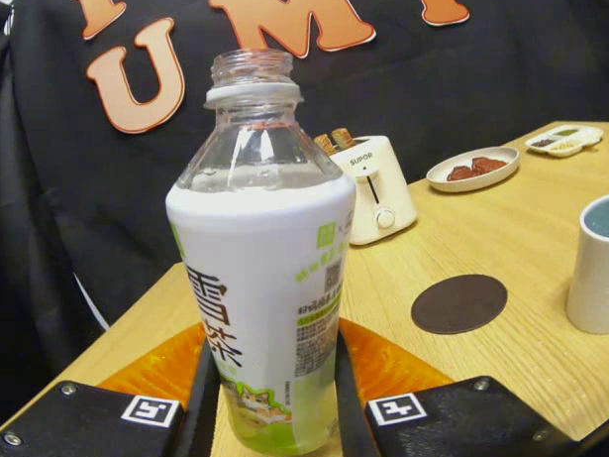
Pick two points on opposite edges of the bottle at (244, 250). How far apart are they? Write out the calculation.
Physical size ≈ 4.8 cm
Edge pixels: (177, 244), (344, 259)
Apparent size = √((344 − 177)² + (259 − 244)²) = 168 px
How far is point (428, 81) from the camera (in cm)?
66.0
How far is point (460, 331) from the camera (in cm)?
20.6
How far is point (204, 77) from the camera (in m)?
0.72
